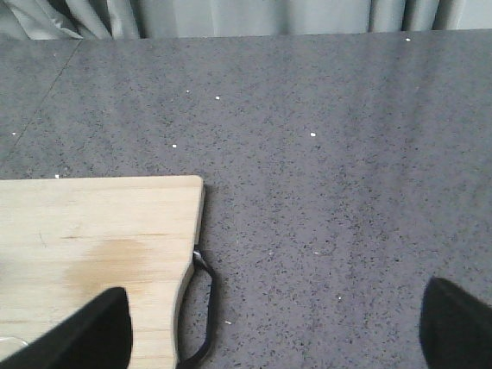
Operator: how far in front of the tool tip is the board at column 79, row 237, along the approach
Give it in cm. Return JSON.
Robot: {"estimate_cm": 22.2}
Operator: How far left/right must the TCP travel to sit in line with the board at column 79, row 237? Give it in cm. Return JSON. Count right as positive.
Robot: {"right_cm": -16.2}
